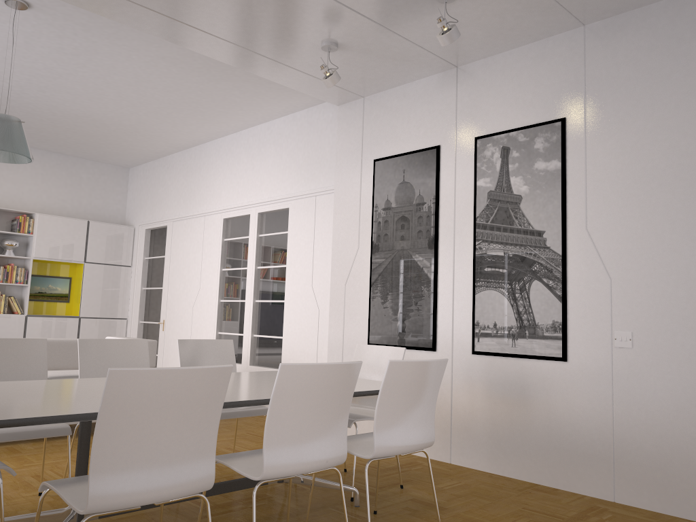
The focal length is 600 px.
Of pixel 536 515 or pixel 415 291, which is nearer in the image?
pixel 536 515

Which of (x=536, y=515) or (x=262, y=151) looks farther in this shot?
(x=262, y=151)

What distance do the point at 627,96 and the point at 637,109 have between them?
4.9 inches

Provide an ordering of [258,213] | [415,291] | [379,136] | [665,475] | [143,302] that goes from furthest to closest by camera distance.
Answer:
[143,302]
[258,213]
[379,136]
[415,291]
[665,475]

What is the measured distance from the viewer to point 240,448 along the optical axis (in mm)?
5077

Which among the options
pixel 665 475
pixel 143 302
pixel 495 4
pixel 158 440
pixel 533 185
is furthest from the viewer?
pixel 143 302

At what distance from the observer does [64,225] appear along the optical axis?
895cm

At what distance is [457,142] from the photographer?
513cm

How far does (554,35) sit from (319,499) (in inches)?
147

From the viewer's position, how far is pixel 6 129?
14.8 feet

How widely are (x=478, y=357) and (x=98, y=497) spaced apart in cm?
335

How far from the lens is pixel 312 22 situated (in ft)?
14.9

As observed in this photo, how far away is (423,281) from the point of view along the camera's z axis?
5.21m

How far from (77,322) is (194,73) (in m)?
4.83

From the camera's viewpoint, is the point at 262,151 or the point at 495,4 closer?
the point at 495,4

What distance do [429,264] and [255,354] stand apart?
114 inches

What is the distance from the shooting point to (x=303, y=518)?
337cm

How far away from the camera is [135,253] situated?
9608mm

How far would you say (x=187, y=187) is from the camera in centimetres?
865

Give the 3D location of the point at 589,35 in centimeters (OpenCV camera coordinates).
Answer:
(176, -156, 439)

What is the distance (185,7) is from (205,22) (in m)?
0.23

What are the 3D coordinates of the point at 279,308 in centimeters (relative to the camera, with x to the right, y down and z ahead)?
(-79, 69, 694)

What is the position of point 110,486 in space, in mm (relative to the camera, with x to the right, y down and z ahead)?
(-780, 783, 1978)
